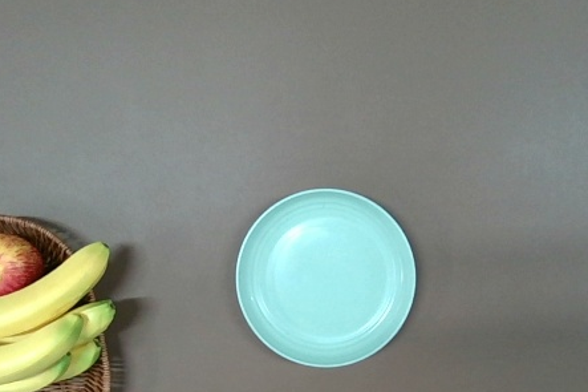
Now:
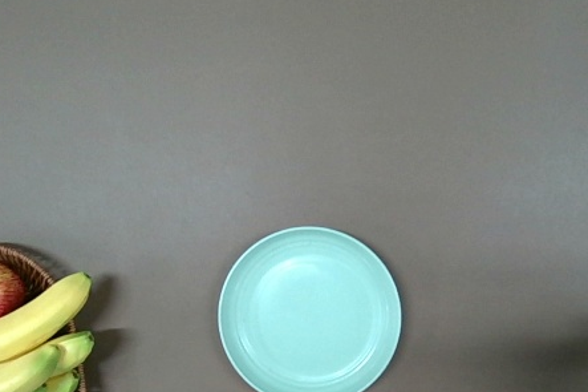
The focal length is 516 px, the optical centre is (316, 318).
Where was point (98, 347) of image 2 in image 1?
[119, 316]
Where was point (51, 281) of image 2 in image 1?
[69, 251]
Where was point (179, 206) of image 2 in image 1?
[193, 173]
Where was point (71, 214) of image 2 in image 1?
[85, 185]
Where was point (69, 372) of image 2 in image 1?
[91, 341]
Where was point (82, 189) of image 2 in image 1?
[95, 159]
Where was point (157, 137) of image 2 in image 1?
[168, 105]
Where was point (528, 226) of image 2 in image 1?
[538, 181]
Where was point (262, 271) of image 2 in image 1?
[277, 235]
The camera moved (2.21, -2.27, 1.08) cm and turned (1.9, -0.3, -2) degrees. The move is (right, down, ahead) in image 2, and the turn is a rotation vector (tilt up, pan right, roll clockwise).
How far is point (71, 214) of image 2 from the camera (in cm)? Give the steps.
Same point in image 1: (85, 185)
Lens distortion: small
Without the rotation = (85, 185) rotated by (-1.9, 0.3, 2) degrees = (95, 196)
Disparity in x = 95 - 71 = 24 px
Pixels from centre = 95 - 316 = -221 px
Depth = (focal length * move right - pixels from centre * move ahead) / disparity = (516 * 2.21 - (-221) * 1.08) / 24 = (1140.36 - (-238.68)) / 24 = 1379.04 / 24 = 57.5 cm
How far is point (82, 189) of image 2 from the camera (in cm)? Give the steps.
Same point in image 1: (95, 159)
Lens distortion: small
Without the rotation = (95, 159) rotated by (-1.9, 0.3, 2) degrees = (106, 170)
Disparity in x = 106 - 82 = 24 px
Pixels from centre = 106 - 316 = -210 px
Depth = (focal length * move right - pixels from centre * move ahead) / disparity = (516 * 2.21 - (-210) * 1.08) / 24 = (1140.36 - (-226.8)) / 24 = 1367.16 / 24 = 57.0 cm
